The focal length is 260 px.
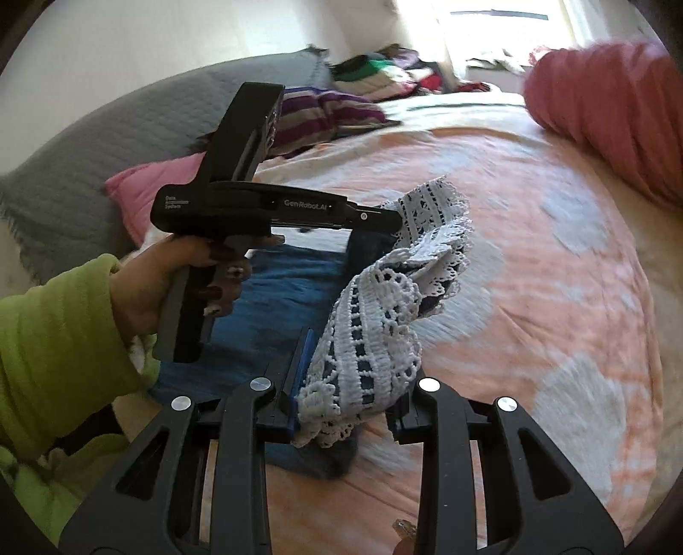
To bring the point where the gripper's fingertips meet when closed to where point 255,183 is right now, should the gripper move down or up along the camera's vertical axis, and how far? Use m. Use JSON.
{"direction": "up", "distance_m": 0.083}

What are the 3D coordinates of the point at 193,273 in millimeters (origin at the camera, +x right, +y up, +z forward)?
(-95, 0, 151)

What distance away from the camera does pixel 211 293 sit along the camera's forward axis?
15.8 centimetres

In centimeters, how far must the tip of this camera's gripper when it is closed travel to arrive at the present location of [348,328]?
4.4

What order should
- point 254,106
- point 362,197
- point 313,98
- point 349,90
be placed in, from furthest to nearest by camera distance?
point 349,90 > point 313,98 > point 362,197 > point 254,106

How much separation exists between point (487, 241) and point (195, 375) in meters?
0.316

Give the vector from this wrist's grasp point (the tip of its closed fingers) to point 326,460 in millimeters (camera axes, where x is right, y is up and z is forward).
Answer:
(-10, -77, 1)

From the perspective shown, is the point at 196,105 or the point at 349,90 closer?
the point at 196,105

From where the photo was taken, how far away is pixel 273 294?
0.266 meters

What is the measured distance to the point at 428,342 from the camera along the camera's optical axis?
0.596 feet

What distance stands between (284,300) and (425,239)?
0.520ft

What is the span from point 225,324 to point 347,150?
0.506 meters

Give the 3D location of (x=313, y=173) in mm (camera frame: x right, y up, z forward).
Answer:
(-66, 233, 593)

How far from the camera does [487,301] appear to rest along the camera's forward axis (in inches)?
7.51

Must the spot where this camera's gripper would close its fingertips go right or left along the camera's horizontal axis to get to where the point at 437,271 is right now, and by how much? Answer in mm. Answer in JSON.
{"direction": "right", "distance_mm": 45}

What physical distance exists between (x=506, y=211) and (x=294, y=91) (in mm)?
832

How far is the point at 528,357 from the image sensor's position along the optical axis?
0.137 metres

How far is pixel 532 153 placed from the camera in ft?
1.230

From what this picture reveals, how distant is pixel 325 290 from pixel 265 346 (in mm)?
79

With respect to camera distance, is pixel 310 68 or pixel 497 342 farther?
pixel 310 68

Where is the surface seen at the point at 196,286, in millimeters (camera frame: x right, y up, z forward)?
(-94, -9, 153)

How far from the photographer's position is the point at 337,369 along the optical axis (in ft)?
0.259

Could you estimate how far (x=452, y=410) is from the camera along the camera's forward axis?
63mm

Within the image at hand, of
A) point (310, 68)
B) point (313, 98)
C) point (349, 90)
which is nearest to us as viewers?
point (313, 98)

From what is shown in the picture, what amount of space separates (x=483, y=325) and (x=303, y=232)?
280mm

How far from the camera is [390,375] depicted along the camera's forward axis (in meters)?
0.076

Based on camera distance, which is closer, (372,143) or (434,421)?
(434,421)
